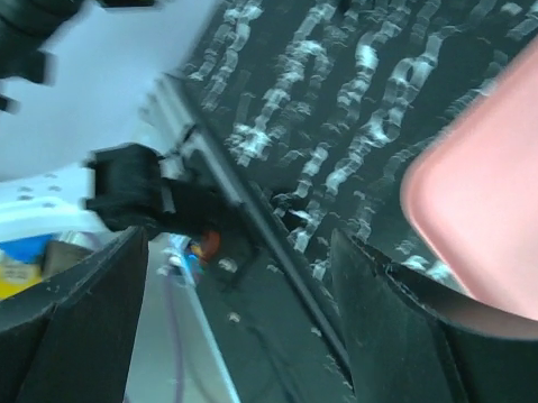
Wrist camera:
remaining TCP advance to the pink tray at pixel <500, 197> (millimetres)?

92 millimetres

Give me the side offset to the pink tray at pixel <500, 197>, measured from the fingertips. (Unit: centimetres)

right by 16.9 centimetres

